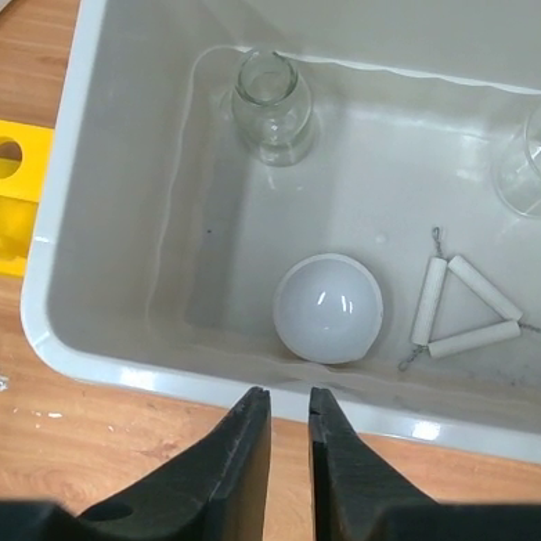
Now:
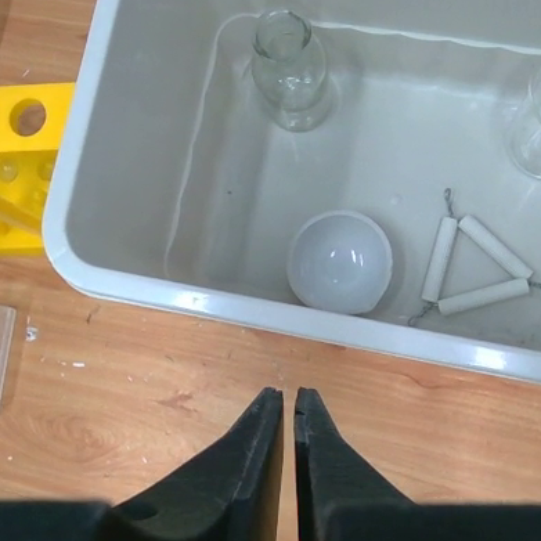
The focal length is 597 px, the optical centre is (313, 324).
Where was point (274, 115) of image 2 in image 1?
[254, 151]
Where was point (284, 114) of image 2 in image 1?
[264, 150]
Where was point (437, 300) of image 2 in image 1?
[428, 344]
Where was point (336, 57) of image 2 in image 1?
[320, 90]
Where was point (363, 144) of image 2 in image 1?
[347, 179]
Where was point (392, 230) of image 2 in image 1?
[379, 270]
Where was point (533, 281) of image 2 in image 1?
[523, 323]
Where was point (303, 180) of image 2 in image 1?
[286, 218]
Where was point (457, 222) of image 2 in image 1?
[446, 262]
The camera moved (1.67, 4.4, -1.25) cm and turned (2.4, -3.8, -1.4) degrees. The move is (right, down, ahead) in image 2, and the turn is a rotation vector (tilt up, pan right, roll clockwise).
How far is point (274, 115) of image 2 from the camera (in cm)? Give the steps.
In image 1: (254, 151)
Lens distortion: small
Without the rotation = (254, 151) rotated by (-2.4, 3.8, 1.4) degrees = (298, 178)
Shift in y = 178 - 115 = 63 px
Pixels from centre = 178 - 324 = -146 px
Depth = (focal length · move down - pixels from centre · move ahead) / shift = (597 · 4.4 - (-146) · (-1.25)) / 63 = (2626.8 - 182.5) / 63 = 2444.3 / 63 = 38.8 cm
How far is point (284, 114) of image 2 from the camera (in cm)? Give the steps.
In image 1: (264, 150)
Lens distortion: small
Without the rotation = (264, 150) rotated by (-2.4, 3.8, 1.4) degrees = (308, 177)
Shift in y = 177 - 114 = 63 px
Pixels from centre = 177 - 324 = -147 px
Depth = (focal length · move down - pixels from centre · move ahead) / shift = (597 · 4.4 - (-147) · (-1.25)) / 63 = (2626.8 - 183.75) / 63 = 2443.05 / 63 = 38.8 cm
